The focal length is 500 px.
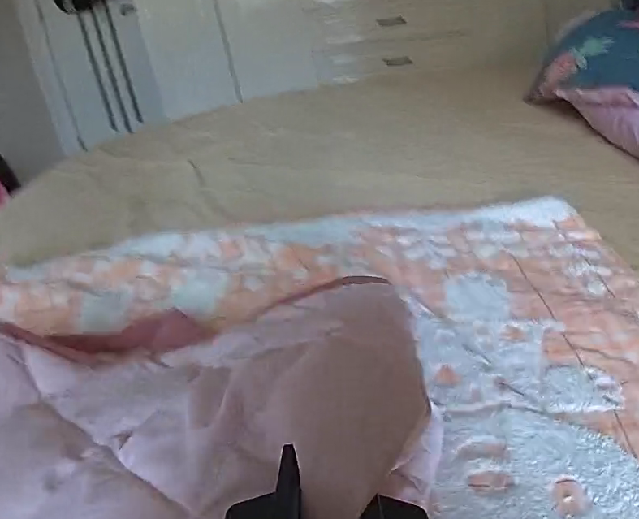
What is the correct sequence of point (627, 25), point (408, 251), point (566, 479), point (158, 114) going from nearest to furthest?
point (566, 479) → point (408, 251) → point (627, 25) → point (158, 114)

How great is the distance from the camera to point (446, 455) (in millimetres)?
286

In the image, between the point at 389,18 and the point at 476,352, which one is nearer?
the point at 476,352

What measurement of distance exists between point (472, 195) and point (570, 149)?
26.9 centimetres

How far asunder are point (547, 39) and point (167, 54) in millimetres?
1939

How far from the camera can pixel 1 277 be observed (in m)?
0.634

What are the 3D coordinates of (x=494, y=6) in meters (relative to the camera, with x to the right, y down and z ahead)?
(0.854, -1.309, 2.182)

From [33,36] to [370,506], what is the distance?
3.637 m

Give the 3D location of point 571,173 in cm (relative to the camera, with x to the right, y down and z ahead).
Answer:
(36.1, -13.6, 65.4)

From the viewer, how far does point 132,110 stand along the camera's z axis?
9.839ft

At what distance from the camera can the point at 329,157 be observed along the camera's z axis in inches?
33.57

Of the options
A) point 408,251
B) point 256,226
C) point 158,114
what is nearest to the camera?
point 408,251

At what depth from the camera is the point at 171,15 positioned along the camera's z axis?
2.252 metres

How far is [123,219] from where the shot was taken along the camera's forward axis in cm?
79.3

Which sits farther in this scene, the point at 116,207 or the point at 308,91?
the point at 308,91

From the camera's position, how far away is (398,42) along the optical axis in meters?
2.314

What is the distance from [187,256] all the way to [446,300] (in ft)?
0.996

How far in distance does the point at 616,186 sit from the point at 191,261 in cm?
56.6

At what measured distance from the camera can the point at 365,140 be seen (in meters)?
0.917

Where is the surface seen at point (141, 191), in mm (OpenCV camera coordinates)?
(-337, -138, 909)

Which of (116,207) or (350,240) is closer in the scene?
(350,240)

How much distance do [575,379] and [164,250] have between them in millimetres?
473

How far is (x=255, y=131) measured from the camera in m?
1.133
